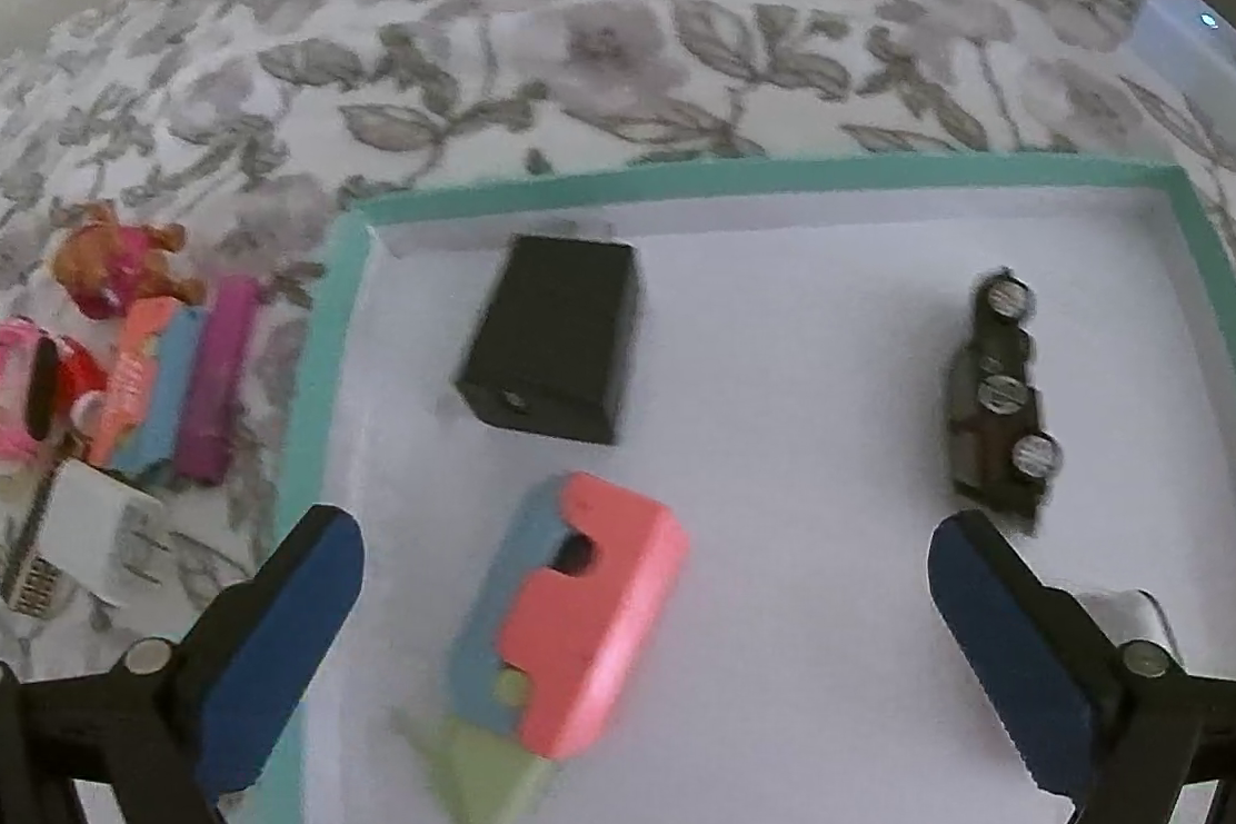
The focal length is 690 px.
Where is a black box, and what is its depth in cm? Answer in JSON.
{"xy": [545, 368], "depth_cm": 17.4}
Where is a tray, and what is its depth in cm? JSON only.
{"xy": [804, 784], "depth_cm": 13.9}
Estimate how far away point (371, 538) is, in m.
0.184
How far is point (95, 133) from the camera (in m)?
0.317
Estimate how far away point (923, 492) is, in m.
0.173
